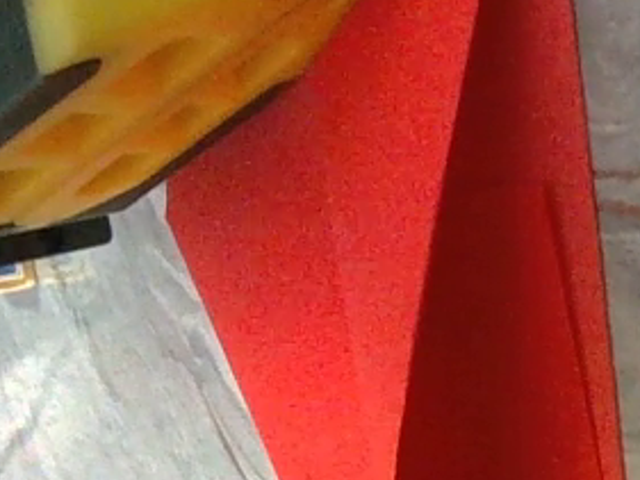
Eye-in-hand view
Query: From the camera's point of view, is the spot at x=74, y=315 or the spot at x=581, y=96 farther away? Return JSON.
Result: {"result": "spot at x=74, y=315"}
Query: Give me the range from the camera to the spot at x=219, y=194. Answer in meters. Return JSON.
Result: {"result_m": 0.152}
Query: Does the camera see the spot at x=522, y=123 from a shorter distance than the spot at x=258, y=101? Return JSON.
Result: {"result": true}
Query: What is the depth value of the spot at x=103, y=98 (meters)? Return JSON.
Result: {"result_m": 0.091}
Query: Tell me how far into the scene the spot at x=386, y=71 sits, measured from the camera. Answer in meters. Return JSON.
Result: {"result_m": 0.098}
Query: What's the spatial distance between the spot at x=103, y=98 and the spot at x=522, y=123 (meters)? Return JSON.
Result: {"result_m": 0.042}
